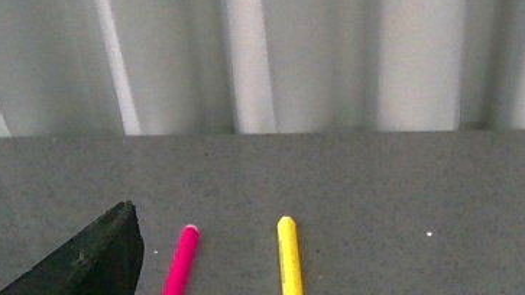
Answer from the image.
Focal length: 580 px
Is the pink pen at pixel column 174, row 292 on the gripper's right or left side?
left
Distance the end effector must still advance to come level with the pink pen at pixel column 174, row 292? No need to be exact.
231 mm
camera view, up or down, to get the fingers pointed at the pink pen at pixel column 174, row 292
down
